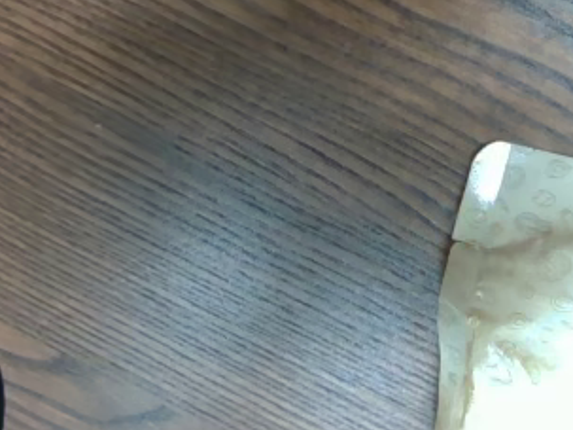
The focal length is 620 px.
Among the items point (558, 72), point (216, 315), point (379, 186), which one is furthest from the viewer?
point (216, 315)

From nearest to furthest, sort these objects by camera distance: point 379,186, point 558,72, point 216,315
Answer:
point 558,72
point 379,186
point 216,315

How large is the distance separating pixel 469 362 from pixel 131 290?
106 millimetres

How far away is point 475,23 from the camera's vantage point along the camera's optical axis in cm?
14.6

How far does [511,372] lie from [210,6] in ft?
0.43

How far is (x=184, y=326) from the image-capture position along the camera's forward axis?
20.1 cm

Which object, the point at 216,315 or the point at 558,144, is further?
the point at 216,315

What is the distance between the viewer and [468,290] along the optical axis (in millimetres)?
174

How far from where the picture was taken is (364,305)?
7.25 inches

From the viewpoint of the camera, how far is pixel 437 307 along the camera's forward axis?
180 mm

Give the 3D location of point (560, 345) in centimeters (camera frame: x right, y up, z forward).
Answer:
(7.5, -3.5, 17.0)

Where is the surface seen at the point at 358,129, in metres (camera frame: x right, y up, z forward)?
(0.019, 0.023, 0.163)

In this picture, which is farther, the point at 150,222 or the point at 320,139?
the point at 150,222

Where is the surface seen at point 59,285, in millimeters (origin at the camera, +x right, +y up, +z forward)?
(-75, -23, 204)

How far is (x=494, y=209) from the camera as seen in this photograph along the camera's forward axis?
0.531ft

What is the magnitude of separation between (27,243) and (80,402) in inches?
2.49

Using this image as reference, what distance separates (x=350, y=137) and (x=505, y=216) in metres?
0.05

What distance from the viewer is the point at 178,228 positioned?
18.7 centimetres

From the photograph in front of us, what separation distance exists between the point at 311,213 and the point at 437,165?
1.48 inches

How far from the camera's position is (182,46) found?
0.16 metres

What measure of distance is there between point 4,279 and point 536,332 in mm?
168

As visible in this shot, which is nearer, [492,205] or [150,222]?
[492,205]

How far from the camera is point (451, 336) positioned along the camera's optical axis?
7.12 inches
